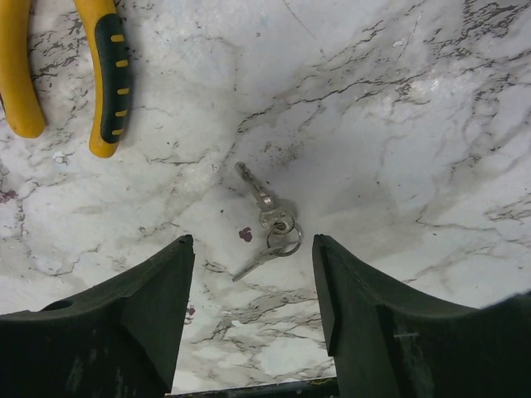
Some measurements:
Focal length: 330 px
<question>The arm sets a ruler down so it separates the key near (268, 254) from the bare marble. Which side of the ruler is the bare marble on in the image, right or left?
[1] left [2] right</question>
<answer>2</answer>
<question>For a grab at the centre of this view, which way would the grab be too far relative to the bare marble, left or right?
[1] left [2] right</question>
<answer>1</answer>
